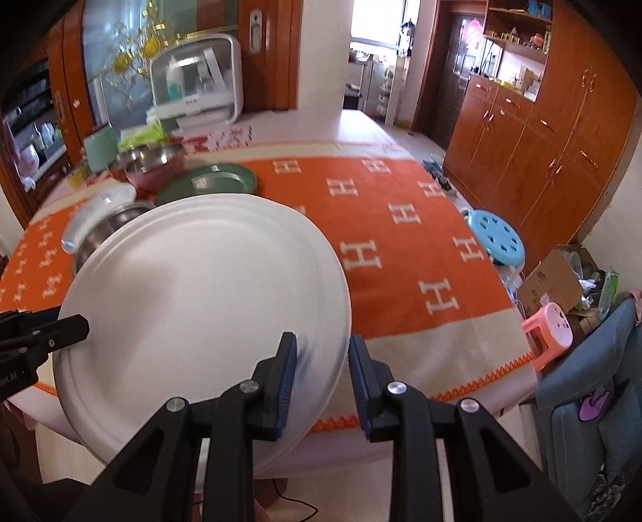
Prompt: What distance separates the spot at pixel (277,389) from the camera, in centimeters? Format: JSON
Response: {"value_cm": 7.3}

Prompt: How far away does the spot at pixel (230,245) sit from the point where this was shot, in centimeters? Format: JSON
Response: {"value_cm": 17.0}

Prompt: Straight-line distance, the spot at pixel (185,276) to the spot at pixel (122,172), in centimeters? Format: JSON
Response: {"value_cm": 43.5}

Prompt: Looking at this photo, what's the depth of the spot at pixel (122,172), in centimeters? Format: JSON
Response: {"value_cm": 35.3}

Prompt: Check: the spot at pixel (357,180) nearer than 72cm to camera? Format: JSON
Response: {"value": true}

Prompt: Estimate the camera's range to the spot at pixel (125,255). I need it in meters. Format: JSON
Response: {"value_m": 0.156}

